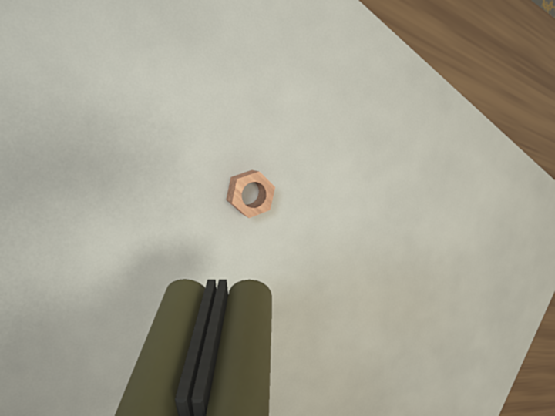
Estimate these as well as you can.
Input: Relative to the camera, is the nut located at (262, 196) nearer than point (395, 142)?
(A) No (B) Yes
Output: B
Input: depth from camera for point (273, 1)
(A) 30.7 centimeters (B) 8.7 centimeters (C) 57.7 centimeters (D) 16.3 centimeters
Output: D
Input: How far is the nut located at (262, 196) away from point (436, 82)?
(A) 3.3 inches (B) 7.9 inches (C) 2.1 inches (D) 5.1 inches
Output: D
